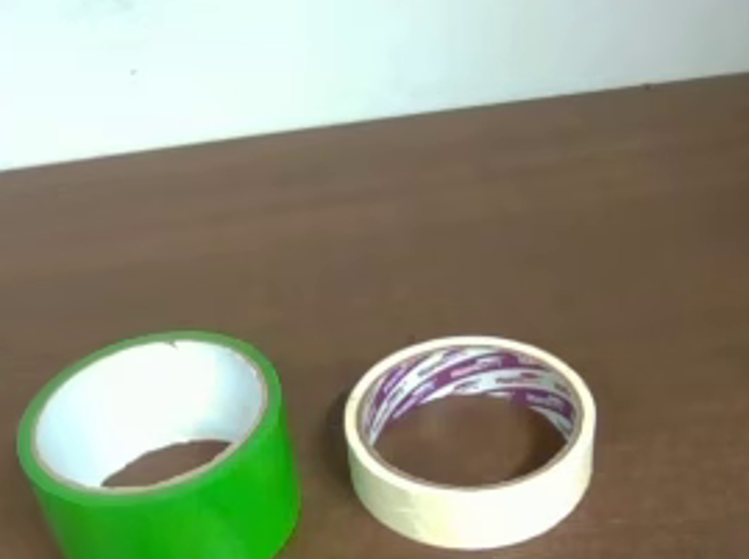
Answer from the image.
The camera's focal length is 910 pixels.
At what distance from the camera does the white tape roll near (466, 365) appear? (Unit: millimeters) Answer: The estimated depth of the white tape roll near (466, 365) from the camera is 365 mm.
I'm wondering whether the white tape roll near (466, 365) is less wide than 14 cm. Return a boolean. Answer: True
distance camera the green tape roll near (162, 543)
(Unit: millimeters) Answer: In this image, the depth of the green tape roll near (162, 543) is roughly 286 mm.
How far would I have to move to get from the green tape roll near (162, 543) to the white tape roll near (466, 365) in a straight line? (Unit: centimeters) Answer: The 3D distance between the green tape roll near (162, 543) and the white tape roll near (466, 365) comes to 14.4 cm.
